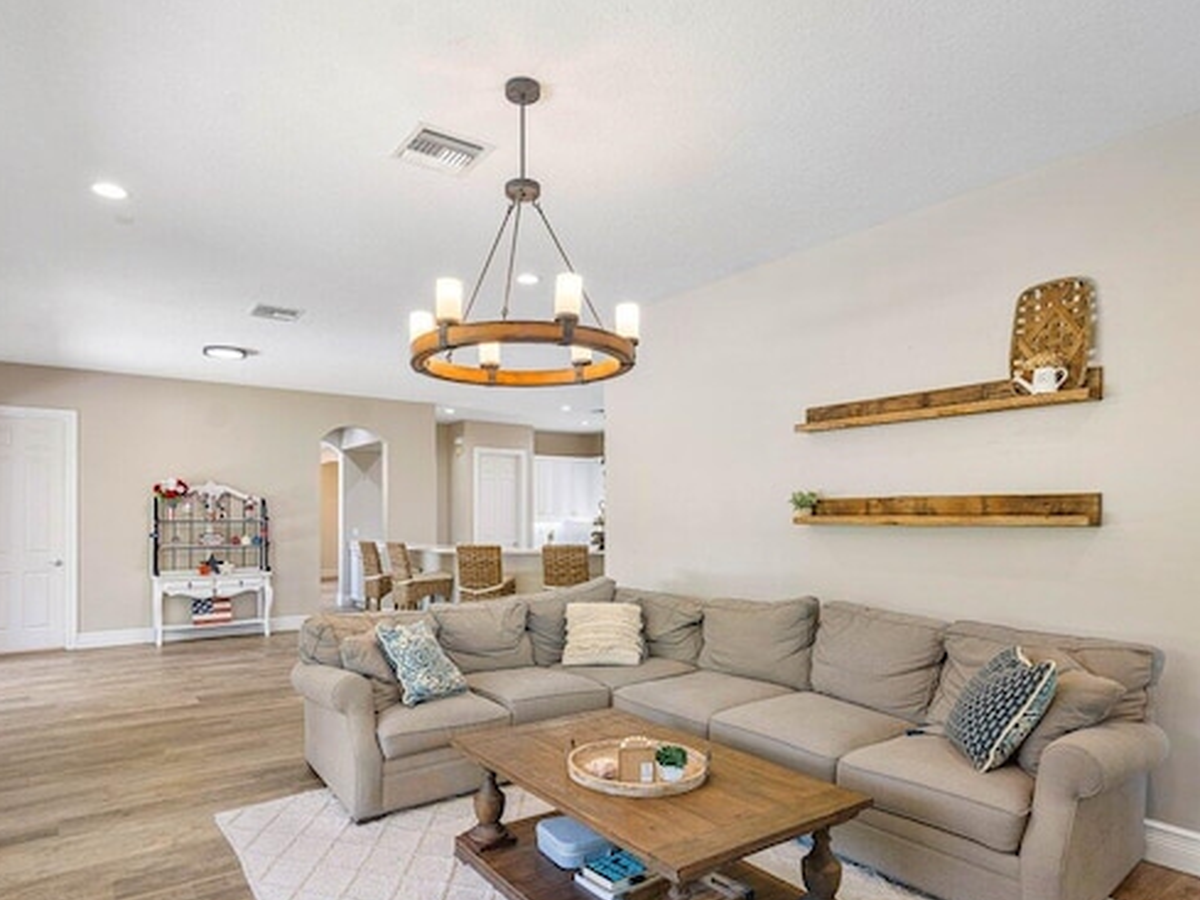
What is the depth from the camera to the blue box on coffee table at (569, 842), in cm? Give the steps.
Edge pixels: (538, 821), (596, 859)
Actual size parallel to the image plane: about 23.4 cm
Apparent size = sqrt((596 - 538)^2 + (859 - 821)^2) = 69 px
Focal length: about 740 px
Depth = focal length * actual size / apparent size = 740 * 23.4 / 69 = 251.0 cm
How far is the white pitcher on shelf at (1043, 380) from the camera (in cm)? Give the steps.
Edge pixels: (1011, 381), (1069, 376)
Actual size parallel to the image plane: about 24.7 cm
Apparent size = sqrt((1069 - 1011)^2 + (381 - 376)^2) = 58 px
Depth = focal length * actual size / apparent size = 740 * 24.7 / 58 = 315.1 cm
